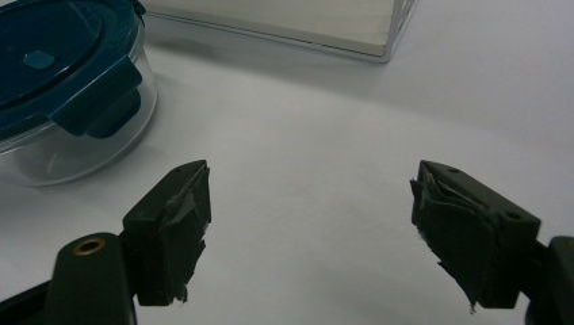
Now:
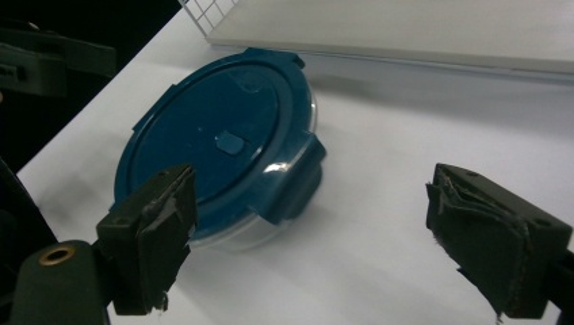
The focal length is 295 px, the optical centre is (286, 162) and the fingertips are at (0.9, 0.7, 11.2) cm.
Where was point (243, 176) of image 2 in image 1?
[46, 88]
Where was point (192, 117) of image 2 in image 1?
[6, 38]
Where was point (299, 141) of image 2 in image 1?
[111, 60]
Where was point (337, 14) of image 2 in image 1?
out of view
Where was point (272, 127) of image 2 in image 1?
[88, 50]
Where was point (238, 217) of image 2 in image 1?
[31, 124]
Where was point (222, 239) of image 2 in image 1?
[12, 150]
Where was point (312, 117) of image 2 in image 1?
[133, 45]
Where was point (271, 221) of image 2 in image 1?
[71, 131]
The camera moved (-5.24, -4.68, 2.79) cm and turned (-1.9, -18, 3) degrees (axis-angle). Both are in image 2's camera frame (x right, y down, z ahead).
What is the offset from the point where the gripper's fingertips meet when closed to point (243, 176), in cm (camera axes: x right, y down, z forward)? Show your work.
Same point in image 1: (46, 88)
Lens distortion: small
With the camera's turn undone = (46, 88) rotated by (1.9, 18, -3) degrees = (168, 100)
Parallax in y = 100 - 176 = -76 px
Pixels from centre = 100 - 162 = -62 px
Depth = (focal length · move down - pixels from centre · move ahead) / parallax = (295 · (-4.68) - (-62) · 2.79) / (-76) = (-1380.6 - (-172.98)) / (-76) = -1207.62 / (-76) = 15.9 cm
Right of the camera = (x - centre x) · depth / focal length = (243 - 286) · 15.9 / 295 = -2.3 cm
Down from the camera = (y - centre y) · depth / focal length = (176 - 162) · 15.9 / 295 = 0.8 cm
From the fingertips = (right, down, depth) - fingertips = (-2.3, 0.8, 15.9) - (0.9, 0.7, 11.2) = (-3.2, 0.1, 4.7) cm
Would the fingertips close on that exact spot? no
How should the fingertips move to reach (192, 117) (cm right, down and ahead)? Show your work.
Same point in image 1: (6, 38)
Lens distortion: small
With the camera's turn undone = (6, 38) rotated by (1.9, 18, -3) degrees = (138, 62)
Parallax in y = 62 - 117 = -55 px
Pixels from centre = 62 - 162 = -100 px
Depth = (focal length · move down - pixels from centre · move ahead) / parallax = (295 · (-4.68) - (-100) · 2.79) / (-55) = (-1380.6 - (-279)) / (-55) = -1101.6 / (-55) = 20.0 cm
Right of the camera = (x - centre x) · depth / focal length = (192 - 286) · 20.0 / 295 = -6.4 cm
Down from the camera = (y - centre y) · depth / focal length = (117 - 162) · 20.0 / 295 = -3.1 cm
From the fingertips = (right, down, depth) - fingertips = (-6.4, -3.1, 20.0) - (0.9, 0.7, 11.2) = (-7.3, -3.8, 8.8) cm
Would the fingertips close on that exact spot? no
